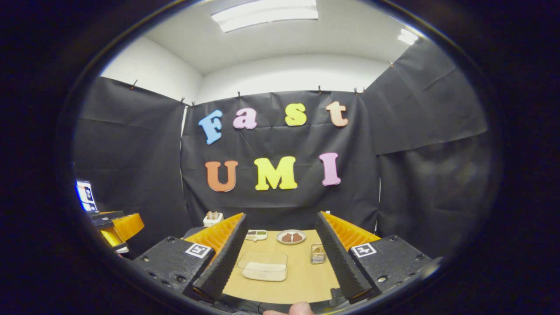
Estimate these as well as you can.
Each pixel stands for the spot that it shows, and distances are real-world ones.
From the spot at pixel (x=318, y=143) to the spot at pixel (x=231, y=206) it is 99.5 centimetres.
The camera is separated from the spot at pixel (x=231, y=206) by 112.7 centimetres.
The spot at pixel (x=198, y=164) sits 113.0 centimetres from the camera.
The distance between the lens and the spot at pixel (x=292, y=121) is 123.7 centimetres.
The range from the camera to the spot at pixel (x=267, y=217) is 111.6 centimetres.
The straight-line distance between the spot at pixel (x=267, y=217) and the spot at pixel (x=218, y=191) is 50.6 centimetres.
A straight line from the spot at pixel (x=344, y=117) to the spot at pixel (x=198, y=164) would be 147.6 centimetres long.
